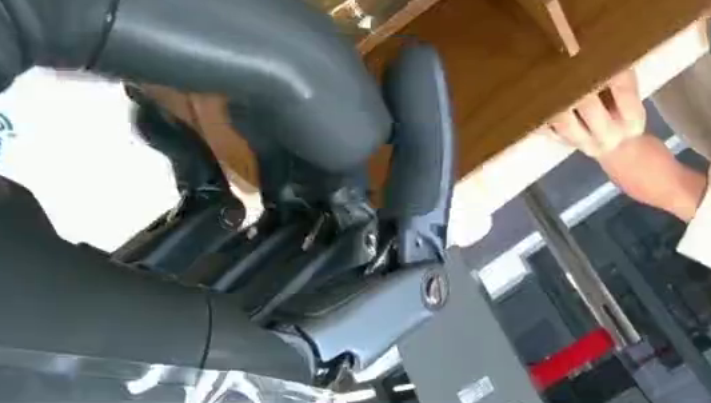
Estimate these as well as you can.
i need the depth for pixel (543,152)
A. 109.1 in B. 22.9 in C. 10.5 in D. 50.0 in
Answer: B
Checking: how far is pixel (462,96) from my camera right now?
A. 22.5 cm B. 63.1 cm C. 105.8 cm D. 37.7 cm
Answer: A
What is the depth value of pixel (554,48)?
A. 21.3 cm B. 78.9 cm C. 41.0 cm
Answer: A
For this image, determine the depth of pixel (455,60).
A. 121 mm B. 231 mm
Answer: B
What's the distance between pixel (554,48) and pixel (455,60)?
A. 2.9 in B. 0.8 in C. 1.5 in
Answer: C
